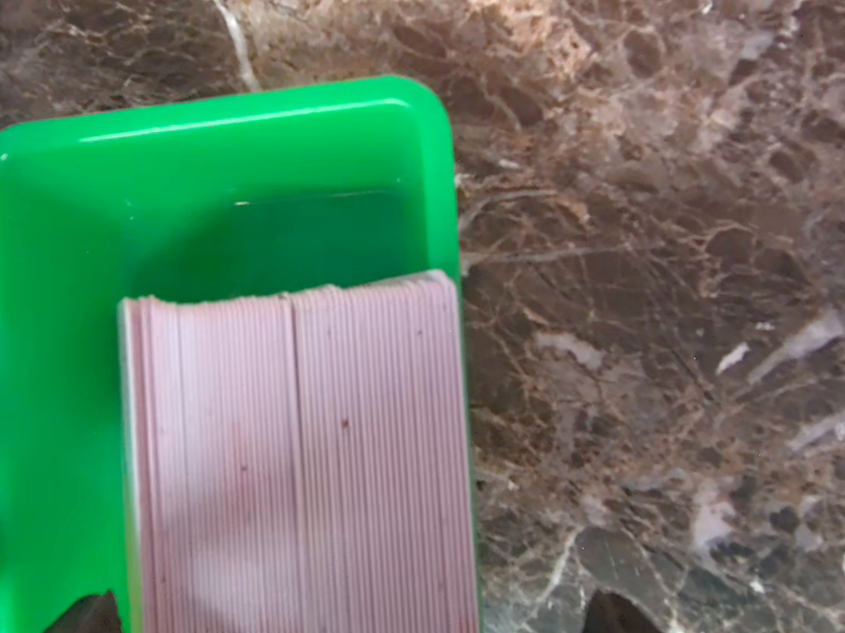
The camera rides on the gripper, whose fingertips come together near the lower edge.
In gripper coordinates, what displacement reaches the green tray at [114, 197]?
Left: 5.4 cm; up: 4.6 cm; forward: 6.6 cm.

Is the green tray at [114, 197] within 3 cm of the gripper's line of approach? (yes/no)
No.

